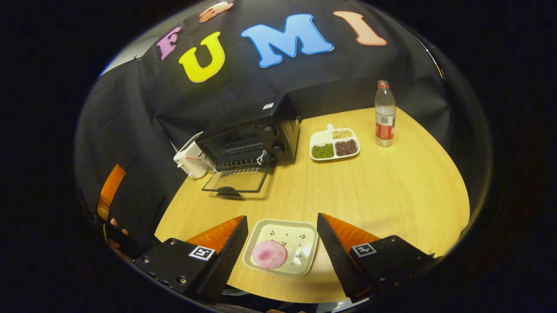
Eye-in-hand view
camera distance point (x=269, y=92) minus the white square plate at (x=300, y=243):
12in
camera-to-round pink food slice at (x=270, y=254) distance:
9in
depth at point (x=305, y=207):
12in
